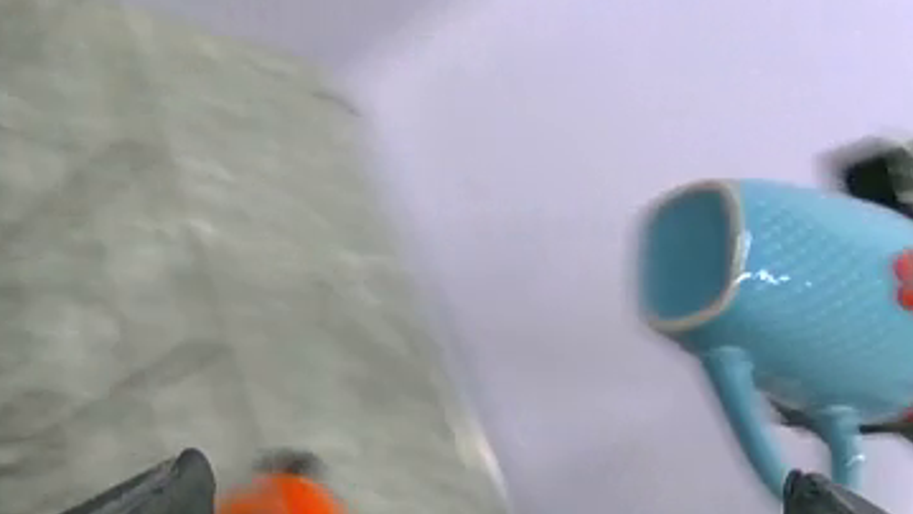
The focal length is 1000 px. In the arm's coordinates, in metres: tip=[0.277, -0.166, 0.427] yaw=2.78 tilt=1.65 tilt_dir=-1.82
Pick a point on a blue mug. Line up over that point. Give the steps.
Blue mug: at (817, 298)
Where the gripper would land: below the image
Offset right in the image: about 0.128 m
Offset up in the image: about 0.156 m
Image right, in the arm's axes = (cos(yaw), sin(yaw)) = (cos(2.78), sin(2.78)) = (-0.935, 0.354)
Image up, in the arm's axes = (-sin(yaw), cos(yaw)) = (-0.354, -0.935)
Move = offset right * image right + offset up * image up = 0.128 * (-0.935, 0.354) + 0.156 * (-0.354, -0.935) = (-0.175, -0.101) m
Target = tip + move = (0.277, -0.166) + (-0.175, -0.101) = (0.102, -0.267) m
Length of the move = sqrt((-0.175)^2 + (-0.101)^2) = 0.202 m
Lined up before the move (within 0.02 m)? 0.202 >= 0.02, so no
